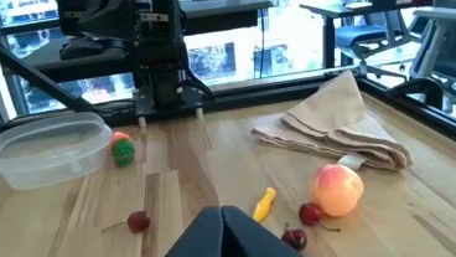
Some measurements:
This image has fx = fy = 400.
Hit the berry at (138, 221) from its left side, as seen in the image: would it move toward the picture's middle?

yes

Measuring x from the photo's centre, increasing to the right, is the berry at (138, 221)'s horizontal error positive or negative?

negative

